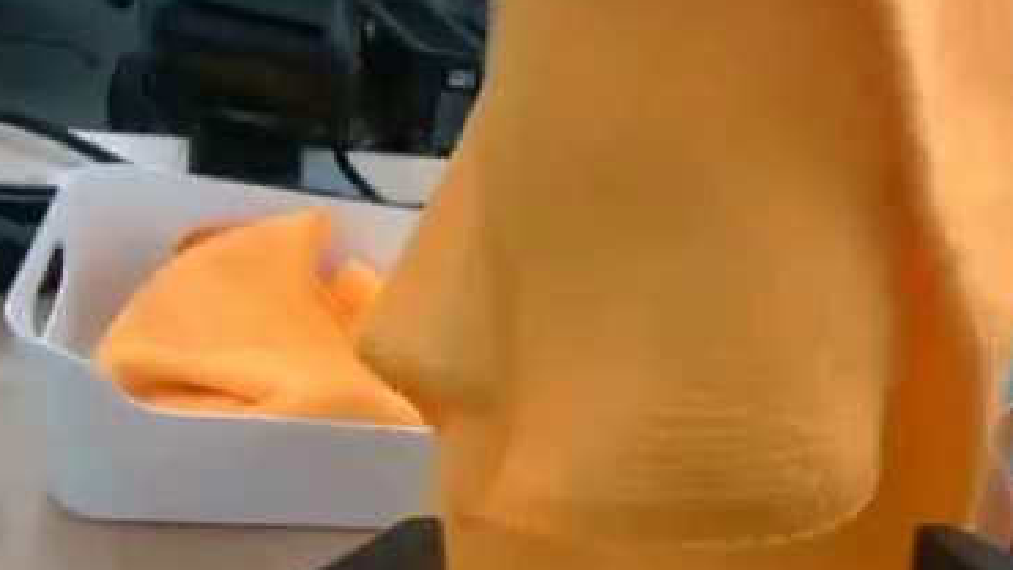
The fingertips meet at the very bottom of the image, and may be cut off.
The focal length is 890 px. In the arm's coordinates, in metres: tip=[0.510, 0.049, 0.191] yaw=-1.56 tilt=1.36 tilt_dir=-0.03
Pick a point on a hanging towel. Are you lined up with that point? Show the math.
Hanging towel: at (707, 311)
Where the gripper would land, going straight down: (685, 546)
Error right in the picture ≈ -0.002 m
Error up in the picture ≈ 0.019 m
Picture right, in the arm's axes = (cos(yaw), sin(yaw)) = (cos(-1.56), sin(-1.56)) = (0.011, -1.000)
Picture up, in the arm's axes = (-sin(yaw), cos(yaw)) = (1.000, 0.011)
Move = error right * picture right + error up * picture up = -0.002 * (0.011, -1.000) + 0.019 * (1.000, 0.011) = (0.019, 0.002) m
New position = tip + move = (0.510, 0.049) + (0.019, 0.002) = (0.529, 0.051) m
Length of the move = sqrt(0.019^2 + 0.002^2) = 0.019 m
Lined up (within 0.02 m)? 0.019 < 0.02, so yes
